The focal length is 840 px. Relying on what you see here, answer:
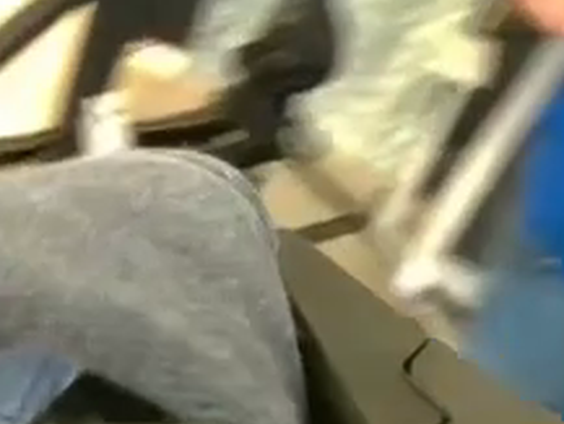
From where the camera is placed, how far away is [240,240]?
0.271 feet

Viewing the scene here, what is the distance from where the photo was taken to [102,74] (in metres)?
0.653

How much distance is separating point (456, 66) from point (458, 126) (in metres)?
0.109

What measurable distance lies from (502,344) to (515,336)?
24 mm

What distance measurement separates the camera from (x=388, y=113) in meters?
2.665

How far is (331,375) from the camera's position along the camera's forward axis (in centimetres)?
7.4

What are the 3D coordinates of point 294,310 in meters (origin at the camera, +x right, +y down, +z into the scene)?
(0.001, 0.009, 0.084)

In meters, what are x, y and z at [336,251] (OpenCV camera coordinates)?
(0.143, 0.103, 2.360)

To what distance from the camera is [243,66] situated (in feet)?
2.844

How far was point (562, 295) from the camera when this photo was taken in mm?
911

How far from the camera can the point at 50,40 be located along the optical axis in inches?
24.11

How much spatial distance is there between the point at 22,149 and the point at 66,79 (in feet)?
0.275

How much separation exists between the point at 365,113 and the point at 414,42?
0.294 meters

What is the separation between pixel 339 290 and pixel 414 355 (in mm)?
15

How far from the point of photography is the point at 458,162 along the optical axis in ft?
5.005

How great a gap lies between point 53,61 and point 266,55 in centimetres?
26.6

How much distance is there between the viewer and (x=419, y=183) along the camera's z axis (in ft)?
5.361

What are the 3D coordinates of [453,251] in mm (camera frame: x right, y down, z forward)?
(286, 63, 1478)
